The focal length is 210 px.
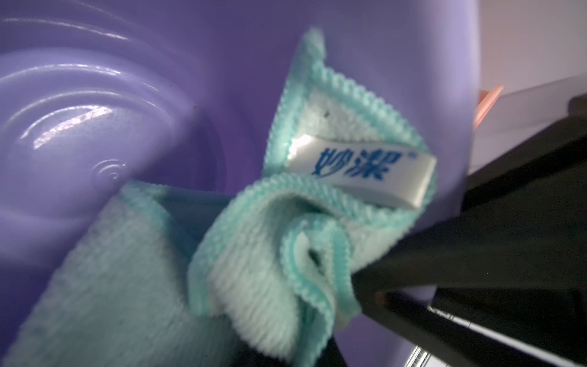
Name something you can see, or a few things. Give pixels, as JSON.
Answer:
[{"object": "inner wall", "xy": [95, 95]}, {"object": "white label", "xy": [361, 168]}, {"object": "cloth", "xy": [253, 253]}]

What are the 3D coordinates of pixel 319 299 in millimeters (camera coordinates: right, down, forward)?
(8, 35, 64)

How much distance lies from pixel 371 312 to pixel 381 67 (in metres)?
0.08

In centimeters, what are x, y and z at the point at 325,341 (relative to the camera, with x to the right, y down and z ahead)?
(1.0, 4.6, 6.3)

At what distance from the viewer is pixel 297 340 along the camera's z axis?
0.210ft

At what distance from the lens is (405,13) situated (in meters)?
0.04

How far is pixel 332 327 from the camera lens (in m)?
0.07

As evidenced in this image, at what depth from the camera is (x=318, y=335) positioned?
0.06 m

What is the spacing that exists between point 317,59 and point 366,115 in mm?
19

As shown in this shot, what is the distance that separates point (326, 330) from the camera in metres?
0.06

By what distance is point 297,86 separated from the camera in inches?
2.25

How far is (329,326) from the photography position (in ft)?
0.21

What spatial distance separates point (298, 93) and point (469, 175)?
2.17 inches

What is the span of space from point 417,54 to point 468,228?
0.04m

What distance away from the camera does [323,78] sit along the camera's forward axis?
0.05m
